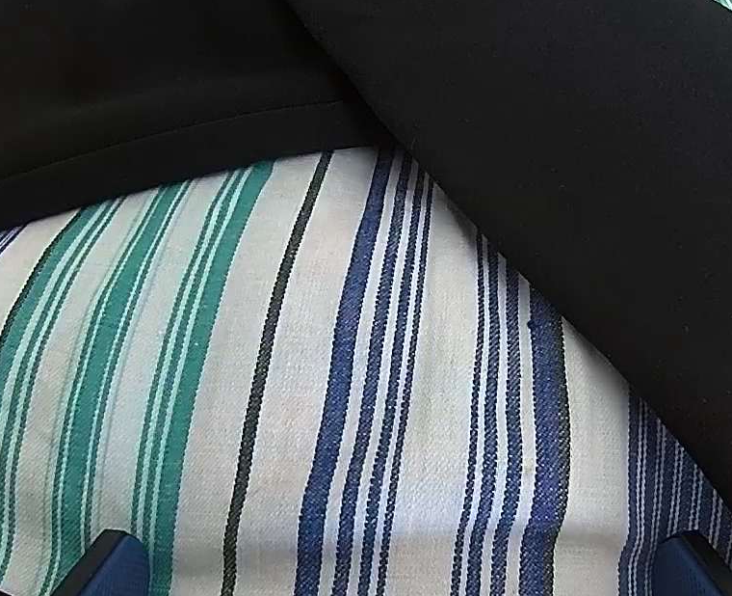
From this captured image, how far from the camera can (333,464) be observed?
0.331 ft

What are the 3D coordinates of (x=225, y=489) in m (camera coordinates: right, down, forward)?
(-0.025, 0.034, 0.100)

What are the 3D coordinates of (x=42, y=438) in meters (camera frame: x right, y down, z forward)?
(-0.065, 0.026, 0.103)

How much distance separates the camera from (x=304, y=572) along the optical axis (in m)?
0.10

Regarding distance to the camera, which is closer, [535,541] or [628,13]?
[535,541]

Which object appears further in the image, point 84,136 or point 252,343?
point 84,136

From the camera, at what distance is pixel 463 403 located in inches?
4.12

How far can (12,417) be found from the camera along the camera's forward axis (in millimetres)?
104

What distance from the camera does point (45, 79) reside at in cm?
15.5

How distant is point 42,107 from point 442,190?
4.60 inches

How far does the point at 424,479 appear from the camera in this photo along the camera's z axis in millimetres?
99

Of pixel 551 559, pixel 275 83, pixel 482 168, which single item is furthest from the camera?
pixel 275 83

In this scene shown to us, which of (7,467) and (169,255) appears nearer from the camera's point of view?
(7,467)

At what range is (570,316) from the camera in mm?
115

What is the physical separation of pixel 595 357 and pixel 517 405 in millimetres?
19

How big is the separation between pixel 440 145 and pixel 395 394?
5.6 centimetres

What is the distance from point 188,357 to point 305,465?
0.03m

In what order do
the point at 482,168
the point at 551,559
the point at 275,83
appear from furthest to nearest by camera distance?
1. the point at 275,83
2. the point at 482,168
3. the point at 551,559

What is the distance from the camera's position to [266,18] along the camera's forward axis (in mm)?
150

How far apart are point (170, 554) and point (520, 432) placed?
0.07 m

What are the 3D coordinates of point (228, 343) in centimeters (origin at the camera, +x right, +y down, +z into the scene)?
(-2.7, 0.9, 11.3)

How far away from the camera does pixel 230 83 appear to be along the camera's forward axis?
14.8 cm

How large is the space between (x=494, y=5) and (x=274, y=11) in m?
0.06
